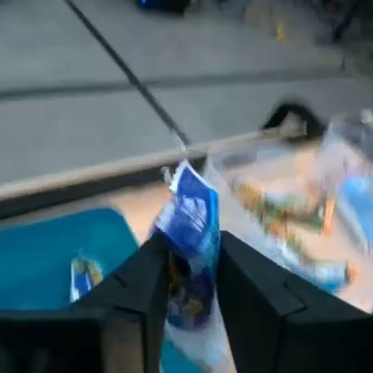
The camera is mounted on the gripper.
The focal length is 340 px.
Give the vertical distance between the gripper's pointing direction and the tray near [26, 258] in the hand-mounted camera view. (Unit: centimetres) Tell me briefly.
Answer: I'd say 10.1 cm down.
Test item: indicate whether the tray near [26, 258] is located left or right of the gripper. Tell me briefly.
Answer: My answer: left.
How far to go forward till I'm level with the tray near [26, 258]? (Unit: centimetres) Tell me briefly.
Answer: I'd say 15.7 cm.
